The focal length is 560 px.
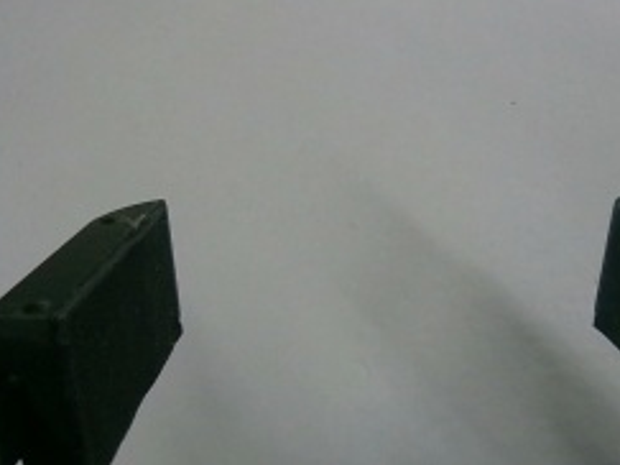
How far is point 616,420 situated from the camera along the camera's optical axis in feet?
0.380

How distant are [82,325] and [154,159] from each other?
0.442 ft

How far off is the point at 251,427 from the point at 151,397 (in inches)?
1.27

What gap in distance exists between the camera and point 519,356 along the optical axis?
0.424 ft

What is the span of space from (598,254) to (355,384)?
0.226 feet

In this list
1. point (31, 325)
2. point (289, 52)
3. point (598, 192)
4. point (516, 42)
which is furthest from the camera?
point (289, 52)

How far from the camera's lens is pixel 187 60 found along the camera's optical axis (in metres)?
0.217

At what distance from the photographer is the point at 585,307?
0.129m

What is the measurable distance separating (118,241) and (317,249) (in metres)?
0.080

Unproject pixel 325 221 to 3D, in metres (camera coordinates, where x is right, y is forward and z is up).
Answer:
(0.005, 0.164, 0.003)

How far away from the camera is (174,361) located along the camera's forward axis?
16.0 centimetres

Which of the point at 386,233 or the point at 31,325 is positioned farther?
the point at 386,233

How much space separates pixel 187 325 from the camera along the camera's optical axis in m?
0.164

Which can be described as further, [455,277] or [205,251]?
[205,251]

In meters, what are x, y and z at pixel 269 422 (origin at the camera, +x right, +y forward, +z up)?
(-0.010, 0.143, -0.049)

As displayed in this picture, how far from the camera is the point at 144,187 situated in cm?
19.5

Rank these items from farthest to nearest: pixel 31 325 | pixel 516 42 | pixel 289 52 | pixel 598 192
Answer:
pixel 289 52, pixel 516 42, pixel 598 192, pixel 31 325

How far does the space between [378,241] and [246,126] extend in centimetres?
6.7

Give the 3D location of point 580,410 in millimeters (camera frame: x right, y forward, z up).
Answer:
(61, 119, -40)

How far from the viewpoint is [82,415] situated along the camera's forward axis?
2.81 inches

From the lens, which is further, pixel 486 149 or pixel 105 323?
pixel 486 149

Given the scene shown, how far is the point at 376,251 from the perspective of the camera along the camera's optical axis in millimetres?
154

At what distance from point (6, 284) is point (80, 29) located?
0.119 meters
